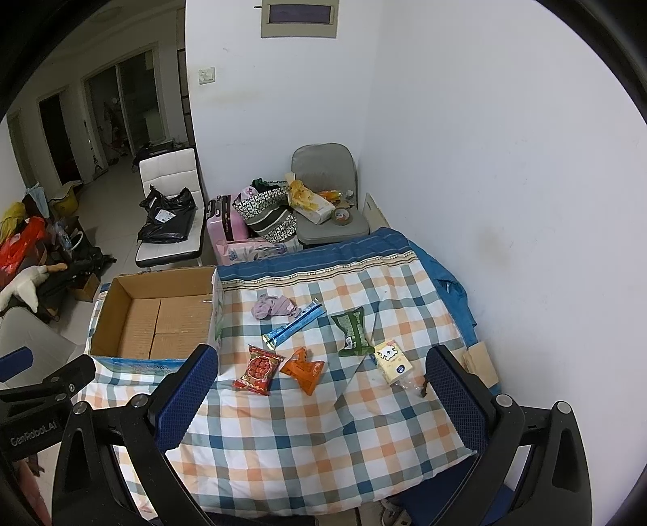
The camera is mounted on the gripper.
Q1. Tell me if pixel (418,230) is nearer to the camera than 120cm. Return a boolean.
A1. true

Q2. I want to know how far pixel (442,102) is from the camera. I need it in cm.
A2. Roughly 58.5cm from the viewpoint.

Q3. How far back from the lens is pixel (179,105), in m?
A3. 2.739m from the camera.

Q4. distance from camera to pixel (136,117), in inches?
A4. Maybe 106.3in.

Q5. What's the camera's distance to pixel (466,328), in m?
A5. About 0.599m from the camera.

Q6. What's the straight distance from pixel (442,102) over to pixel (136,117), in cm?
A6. About 463.0cm.

